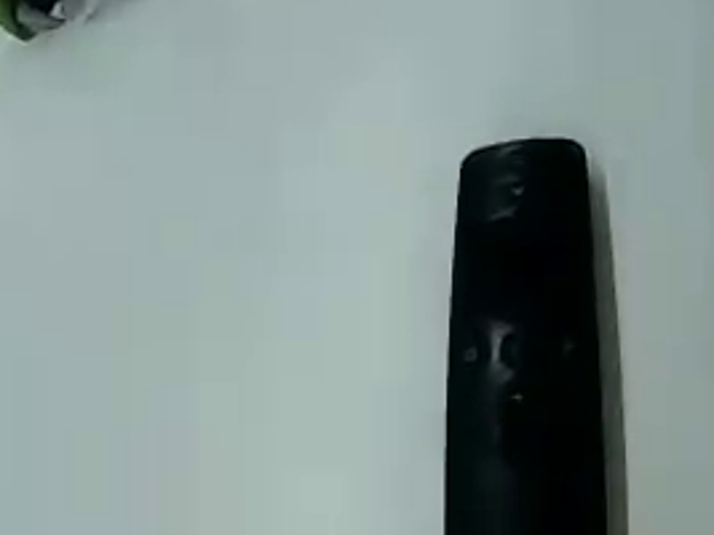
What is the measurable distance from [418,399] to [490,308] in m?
0.036

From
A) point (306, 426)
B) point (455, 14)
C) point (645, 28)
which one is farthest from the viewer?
point (455, 14)

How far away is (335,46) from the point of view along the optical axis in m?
0.245

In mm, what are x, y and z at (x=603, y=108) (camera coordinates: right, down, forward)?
(78, -57, 173)

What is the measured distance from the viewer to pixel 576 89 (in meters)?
0.181

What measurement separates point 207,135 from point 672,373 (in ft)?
0.702

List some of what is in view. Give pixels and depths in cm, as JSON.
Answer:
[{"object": "long black remote control", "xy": [522, 421], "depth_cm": 11.3}, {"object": "white table", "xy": [183, 367], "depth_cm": 19.1}]

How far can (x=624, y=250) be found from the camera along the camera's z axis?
0.476 feet

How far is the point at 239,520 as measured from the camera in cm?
15.5

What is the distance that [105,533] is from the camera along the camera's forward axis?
17.6 centimetres

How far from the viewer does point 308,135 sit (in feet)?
0.719

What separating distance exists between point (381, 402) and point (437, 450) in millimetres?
22

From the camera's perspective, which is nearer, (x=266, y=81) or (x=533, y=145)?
(x=533, y=145)

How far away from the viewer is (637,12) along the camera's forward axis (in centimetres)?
19.2

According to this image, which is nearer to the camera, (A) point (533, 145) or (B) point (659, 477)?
(B) point (659, 477)

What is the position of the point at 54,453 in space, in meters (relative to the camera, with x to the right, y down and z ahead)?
(-0.132, 0.066, 0.205)

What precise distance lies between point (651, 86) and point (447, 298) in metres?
0.103

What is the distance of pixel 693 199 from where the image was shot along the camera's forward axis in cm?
14.4
